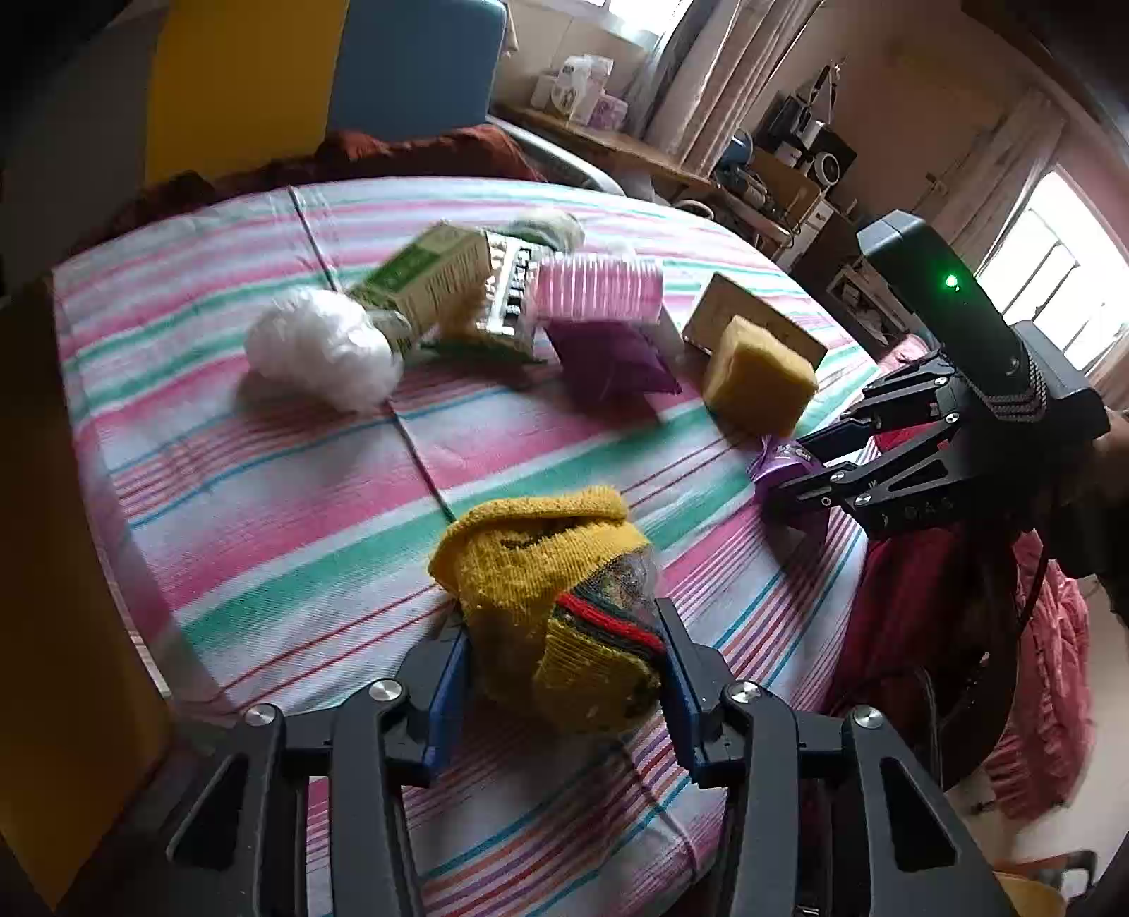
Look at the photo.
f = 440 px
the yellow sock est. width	47 mm
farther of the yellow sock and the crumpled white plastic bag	the crumpled white plastic bag
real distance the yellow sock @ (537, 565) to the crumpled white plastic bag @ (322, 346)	119 mm
